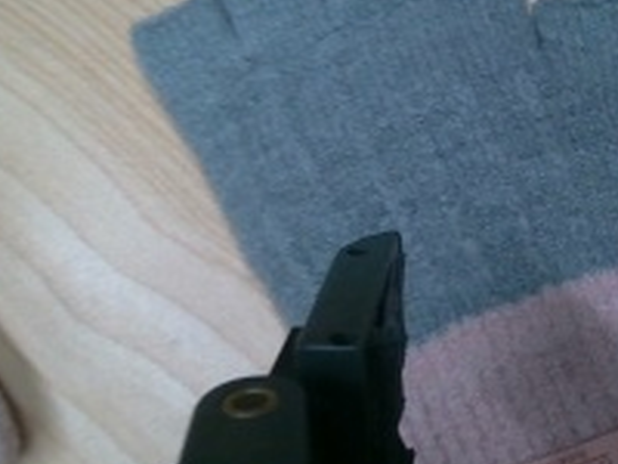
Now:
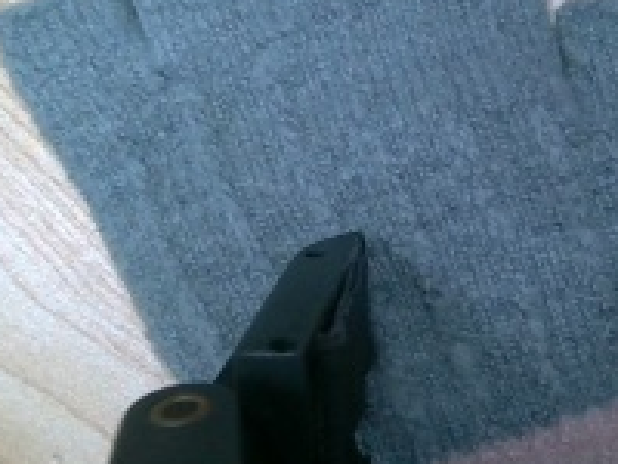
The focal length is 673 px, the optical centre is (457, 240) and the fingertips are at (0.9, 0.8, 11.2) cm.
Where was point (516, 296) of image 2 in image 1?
[508, 202]
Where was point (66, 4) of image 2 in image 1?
[182, 15]
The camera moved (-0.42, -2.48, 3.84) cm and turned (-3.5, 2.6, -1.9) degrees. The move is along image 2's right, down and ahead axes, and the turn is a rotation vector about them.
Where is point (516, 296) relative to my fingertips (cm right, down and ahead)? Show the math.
In image 1: (508, 202)
Lens distortion: small
With the camera's turn undone = (508, 202) rotated by (3.5, -2.6, 1.9) degrees = (479, 162)
Parallax in y = 162 - 296 = -134 px
Pixels from centre = 162 - 240 = -78 px
Depth = (focal length * move down - pixels from centre * move ahead) / parallax = (673 * (-2.48) - (-78) * 3.84) / (-134) = (-1669.04 - (-299.52)) / (-134) = -1369.52 / (-134) = 10.2 cm
Right of the camera = (x - centre x) * depth / focal length = (516 - 457) * 10.2 / 673 = 0.9 cm
Down from the camera = (y - centre y) * depth / focal length = (296 - 240) * 10.2 / 673 = 0.8 cm
From the fingertips = (right, down, depth) - fingertips = (0.9, 0.8, 10.2) - (0.9, 0.8, 11.2) = (0.0, 0.0, -1.0) cm
Is that point where the fingertips would close? yes
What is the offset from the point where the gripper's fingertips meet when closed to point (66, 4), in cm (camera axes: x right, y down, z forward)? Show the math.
In image 1: (182, 15)
Lens distortion: small
With the camera's turn undone = (182, 15) rotated by (3.5, -2.6, 1.9) degrees = (147, -47)
Parallax in x = 147 - 66 = 81 px
Pixels from centre = 147 - 457 = -310 px
Depth = (focal length * move right - pixels from centre * move ahead) / parallax = (673 * (-0.42) - (-310) * 3.84) / 81 = (-282.66 - (-1190.4)) / 81 = 907.74 / 81 = 11.2 cm
Right of the camera = (x - centre x) * depth / focal length = (66 - 457) * 11.2 / 673 = -6.5 cm
Down from the camera = (y - centre y) * depth / focal length = (4 - 240) * 11.2 / 673 = -3.9 cm
From the fingertips = (right, down, depth) - fingertips = (-6.5, -3.9, 11.2) - (0.9, 0.8, 11.2) = (-7.4, -4.7, 0.0) cm
Is that point where the fingertips would close? no
